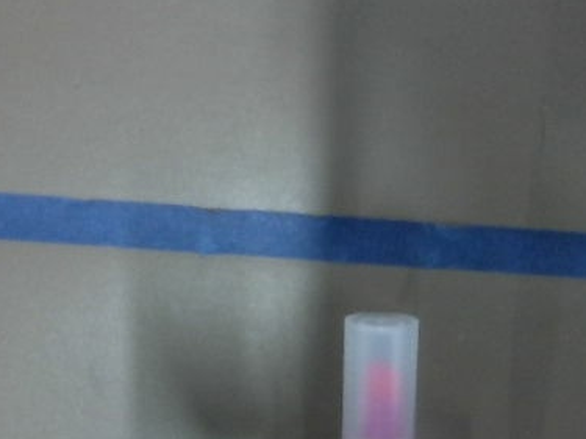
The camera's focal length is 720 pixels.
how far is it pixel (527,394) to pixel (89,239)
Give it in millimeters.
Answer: 100mm
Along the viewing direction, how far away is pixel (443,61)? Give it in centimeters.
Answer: 15.0cm
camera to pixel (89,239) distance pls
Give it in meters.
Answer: 0.158m
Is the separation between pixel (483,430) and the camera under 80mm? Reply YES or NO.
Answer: NO
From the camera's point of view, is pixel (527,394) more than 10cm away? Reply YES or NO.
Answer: YES
